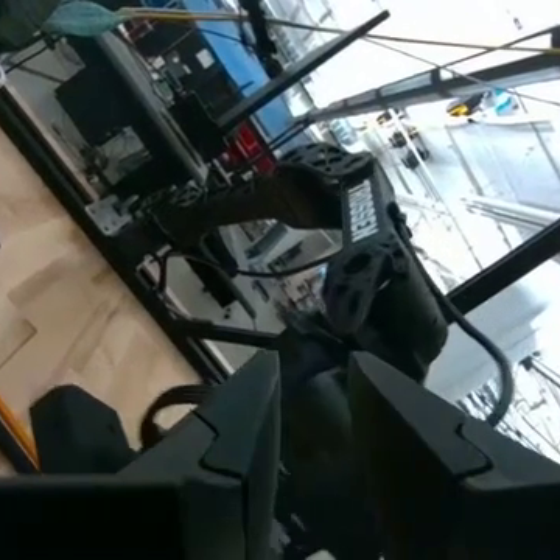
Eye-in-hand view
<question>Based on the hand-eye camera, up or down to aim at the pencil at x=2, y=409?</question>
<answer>down</answer>
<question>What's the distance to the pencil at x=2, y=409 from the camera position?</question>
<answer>roughly 34.7 cm</answer>
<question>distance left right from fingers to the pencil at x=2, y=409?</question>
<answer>19.7 cm left</answer>
